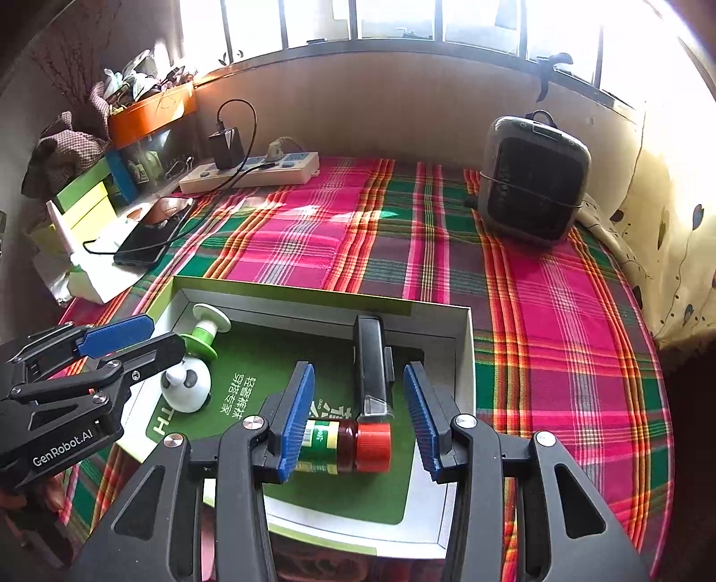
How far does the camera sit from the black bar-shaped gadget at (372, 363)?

15.3 centimetres

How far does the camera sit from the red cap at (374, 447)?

12.0 centimetres

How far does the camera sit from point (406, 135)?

40.4 centimetres

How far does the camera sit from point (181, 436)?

6.1 centimetres

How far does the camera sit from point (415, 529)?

11.0 centimetres

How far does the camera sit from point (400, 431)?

15.0 centimetres

